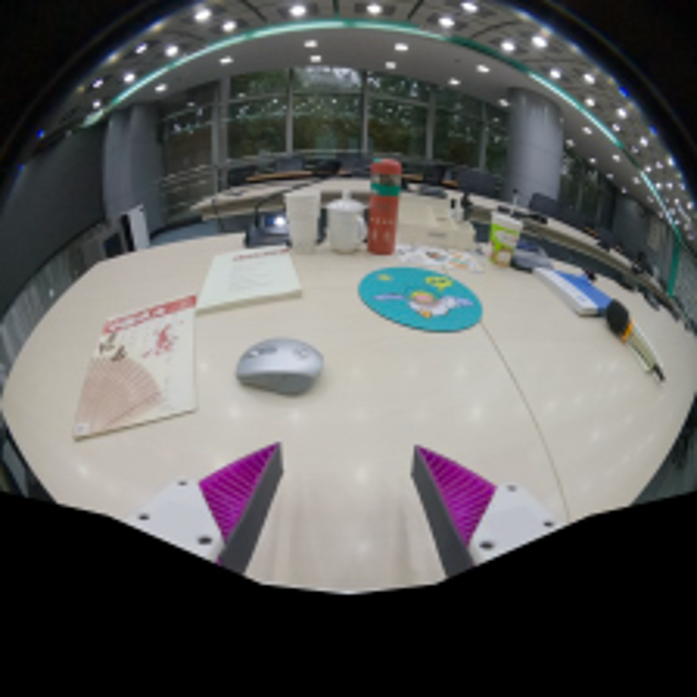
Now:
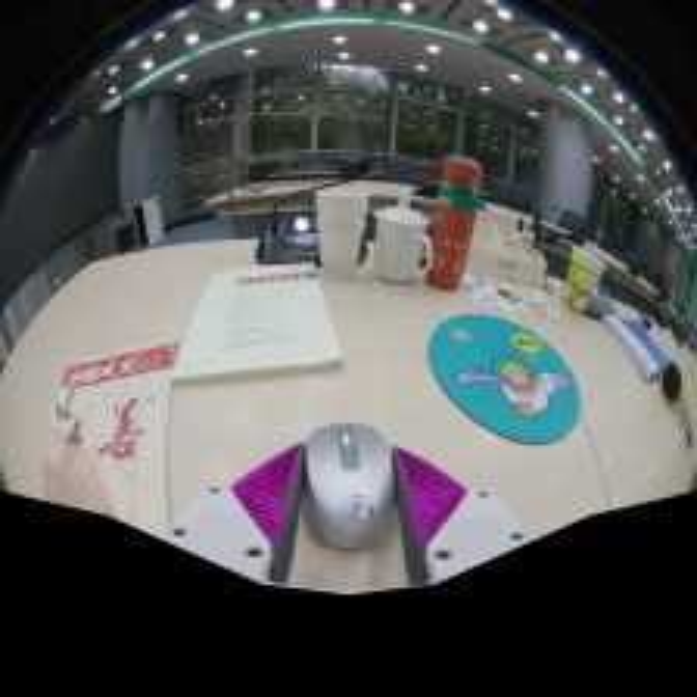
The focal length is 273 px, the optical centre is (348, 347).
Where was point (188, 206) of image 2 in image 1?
[170, 213]
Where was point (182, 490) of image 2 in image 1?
[203, 358]
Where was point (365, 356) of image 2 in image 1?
[317, 290]
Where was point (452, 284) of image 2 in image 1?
[386, 250]
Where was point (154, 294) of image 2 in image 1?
[169, 273]
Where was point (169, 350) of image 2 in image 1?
[190, 299]
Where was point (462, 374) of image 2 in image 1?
[379, 296]
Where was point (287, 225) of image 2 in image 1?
[267, 220]
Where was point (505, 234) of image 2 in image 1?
[437, 212]
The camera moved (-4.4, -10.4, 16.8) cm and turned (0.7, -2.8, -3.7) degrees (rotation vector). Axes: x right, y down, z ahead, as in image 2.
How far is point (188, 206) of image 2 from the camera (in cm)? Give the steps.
In image 1: (170, 213)
Lens distortion: too large to triangulate
Depth ≈ 416.1 cm
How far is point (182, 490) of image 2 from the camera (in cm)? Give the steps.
In image 1: (203, 358)
Lens distortion: too large to triangulate
Depth ≈ 16.0 cm
